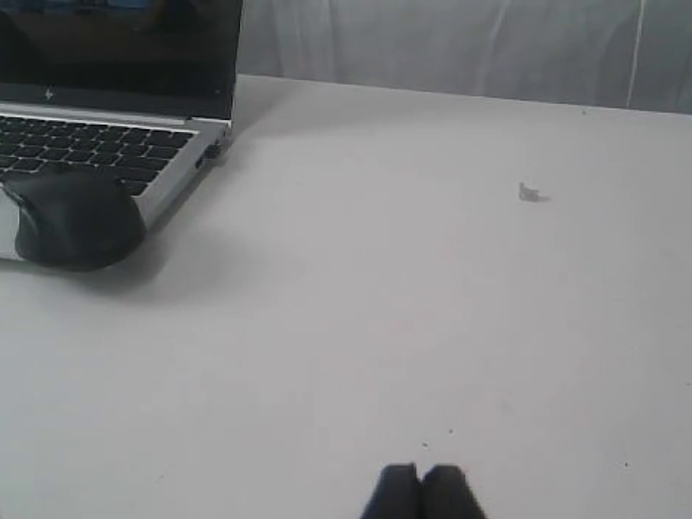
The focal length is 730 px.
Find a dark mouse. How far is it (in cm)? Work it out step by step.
Position in the image: (82, 223)
Opposite edges: (69, 173), (84, 271)
Apparent span = sqrt((84 - 69)^2 + (271 - 173)^2) = 99 px
Real span ≈ 5.4 cm
Depth = focal length * real span / apparent span = 730 * 5.4 / 99 = 39.8 cm
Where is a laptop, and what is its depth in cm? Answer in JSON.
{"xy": [119, 88], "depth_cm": 55.6}
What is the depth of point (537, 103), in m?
0.69
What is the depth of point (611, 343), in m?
0.39
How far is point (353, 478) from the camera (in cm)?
30.4
